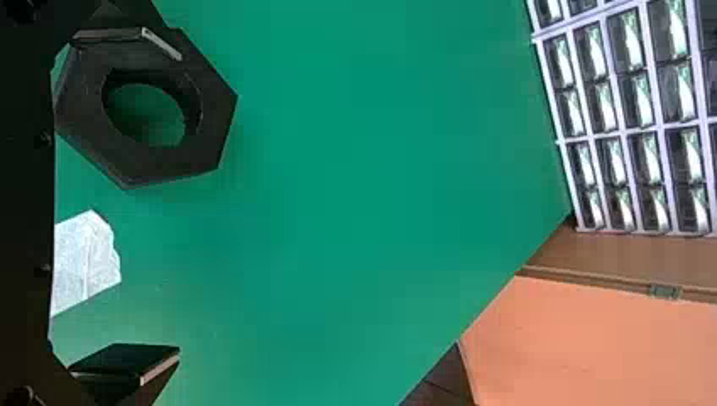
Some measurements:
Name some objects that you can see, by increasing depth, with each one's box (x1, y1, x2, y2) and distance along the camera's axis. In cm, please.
white paper piece: [51, 211, 122, 316]; 22.5 cm
black hexagonal nut: [54, 29, 237, 189]; 22.8 cm
white paper piece: [676, 64, 697, 122]; 43.4 cm
white paper piece: [621, 12, 644, 71]; 45.6 cm
white paper piece: [681, 129, 703, 183]; 45.7 cm
white grid organizer rack: [526, 0, 717, 237]; 47.6 cm
white paper piece: [609, 140, 627, 186]; 52.7 cm
white paper piece: [578, 144, 595, 186]; 56.9 cm

